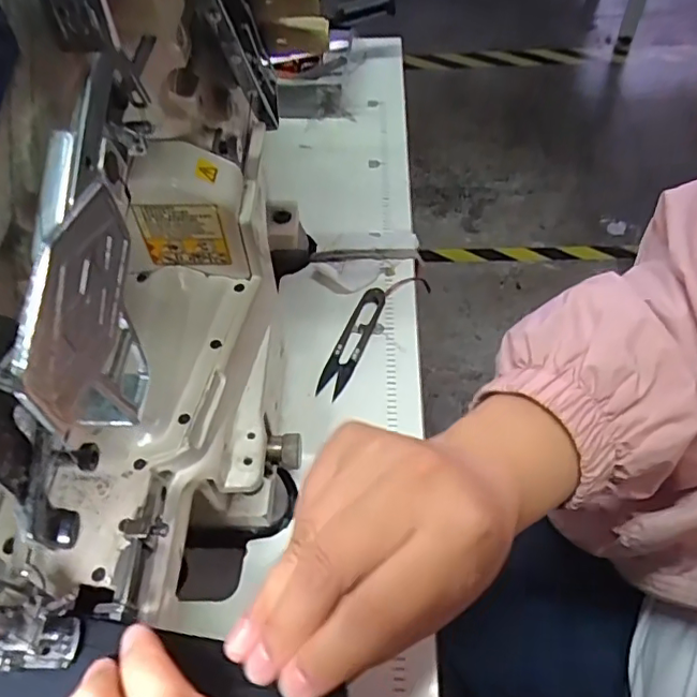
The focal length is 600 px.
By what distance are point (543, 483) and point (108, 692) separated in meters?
0.190

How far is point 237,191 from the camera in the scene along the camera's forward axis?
30.9 cm

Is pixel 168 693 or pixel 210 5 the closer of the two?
pixel 168 693

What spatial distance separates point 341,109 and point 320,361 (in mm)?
359

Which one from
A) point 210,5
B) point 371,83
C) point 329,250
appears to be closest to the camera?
point 210,5

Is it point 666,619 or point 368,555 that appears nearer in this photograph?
point 368,555

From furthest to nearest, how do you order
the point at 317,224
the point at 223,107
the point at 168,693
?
the point at 317,224
the point at 223,107
the point at 168,693

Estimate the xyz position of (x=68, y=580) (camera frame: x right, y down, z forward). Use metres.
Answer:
(-0.115, 0.095, 0.246)

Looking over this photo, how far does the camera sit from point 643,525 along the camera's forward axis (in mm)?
337

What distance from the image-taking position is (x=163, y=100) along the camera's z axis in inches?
11.53

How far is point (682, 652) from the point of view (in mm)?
367

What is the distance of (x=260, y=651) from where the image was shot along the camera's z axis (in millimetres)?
217

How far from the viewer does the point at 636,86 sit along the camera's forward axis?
7.349ft

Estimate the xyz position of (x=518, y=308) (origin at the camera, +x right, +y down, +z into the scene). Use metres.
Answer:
(0.459, -0.109, 1.620)

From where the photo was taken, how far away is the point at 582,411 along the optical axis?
0.934ft

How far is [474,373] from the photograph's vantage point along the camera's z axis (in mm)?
1440

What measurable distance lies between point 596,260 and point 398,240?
141.6cm

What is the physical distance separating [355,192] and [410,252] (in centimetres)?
12.8

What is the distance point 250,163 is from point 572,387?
20.1cm

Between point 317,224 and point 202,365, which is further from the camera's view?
point 317,224

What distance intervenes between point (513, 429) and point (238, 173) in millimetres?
188

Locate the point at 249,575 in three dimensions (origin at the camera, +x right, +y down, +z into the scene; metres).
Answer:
(-0.059, 0.135, 0.356)

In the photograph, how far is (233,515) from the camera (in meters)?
0.350
